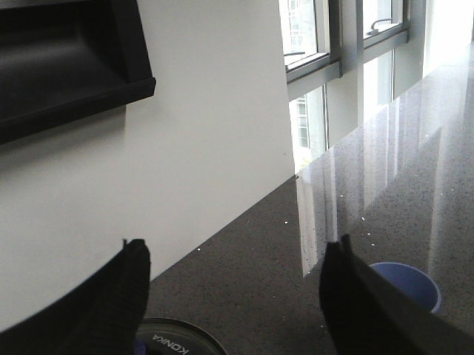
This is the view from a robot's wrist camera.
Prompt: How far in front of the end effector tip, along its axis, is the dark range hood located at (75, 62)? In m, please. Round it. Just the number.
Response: 0.32

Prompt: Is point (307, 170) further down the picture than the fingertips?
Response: no

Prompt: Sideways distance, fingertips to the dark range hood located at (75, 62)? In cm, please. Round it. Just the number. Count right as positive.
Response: -17

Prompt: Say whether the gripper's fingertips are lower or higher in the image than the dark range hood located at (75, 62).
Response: lower

